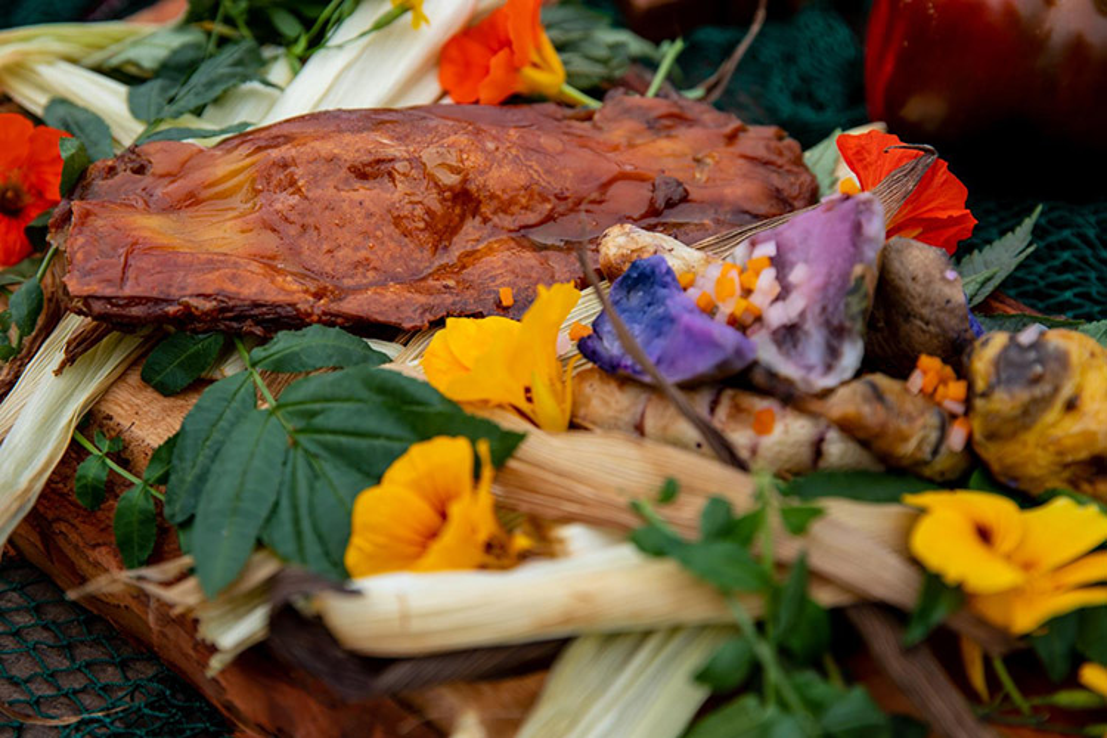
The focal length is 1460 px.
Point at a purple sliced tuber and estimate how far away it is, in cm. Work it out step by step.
Pixel: (821, 292)
Edges: (799, 387), (845, 197)
Apparent span = √((845 − 799)² + (387 − 197)²) = 195 px
Actual span ≈ 4.6 cm
Depth = focal length × actual span ÷ apparent span = 1460 × 4.6 ÷ 195 = 34.4 cm
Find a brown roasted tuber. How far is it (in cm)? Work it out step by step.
Pixel: (726, 415)
Edges: (573, 394), (880, 465)
Apparent span = √((880 − 573)² + (465 − 394)²) = 315 px
Actual span ≈ 7.5 cm
Depth = focal length × actual span ÷ apparent span = 1460 × 7.5 ÷ 315 = 34.8 cm
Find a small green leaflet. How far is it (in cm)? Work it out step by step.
Pixel: (856, 486)
Edges: (784, 486), (936, 486)
Apparent span = 936 − 784 = 152 px
Actual span ≈ 3.5 cm
Depth = focal length × actual span ÷ apparent span = 1460 × 3.5 ÷ 152 = 33.6 cm
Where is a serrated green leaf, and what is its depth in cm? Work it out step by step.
Pixel: (238, 499)
Edges: (205, 594), (267, 412)
Apparent span = √((267 − 205)² + (594 − 412)²) = 192 px
Actual span ≈ 4.5 cm
Depth = focal length × actual span ÷ apparent span = 1460 × 4.5 ÷ 192 = 34.2 cm
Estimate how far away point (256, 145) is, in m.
0.428
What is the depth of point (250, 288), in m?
0.391
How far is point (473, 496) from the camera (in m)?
0.324
